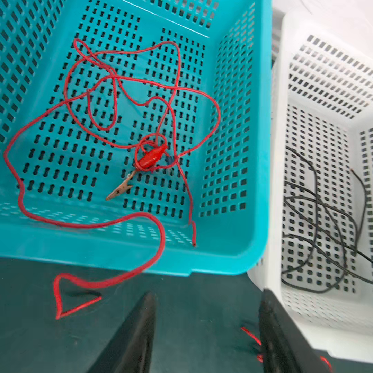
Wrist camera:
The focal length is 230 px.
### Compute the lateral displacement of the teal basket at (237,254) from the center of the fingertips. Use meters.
Close to 0.025 m to the right.

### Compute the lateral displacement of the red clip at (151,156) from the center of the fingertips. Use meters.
Close to 0.059 m to the left.

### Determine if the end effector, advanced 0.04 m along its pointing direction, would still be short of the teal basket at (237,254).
Yes.

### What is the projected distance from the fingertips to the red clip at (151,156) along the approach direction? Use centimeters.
About 18.4 cm along the axis.

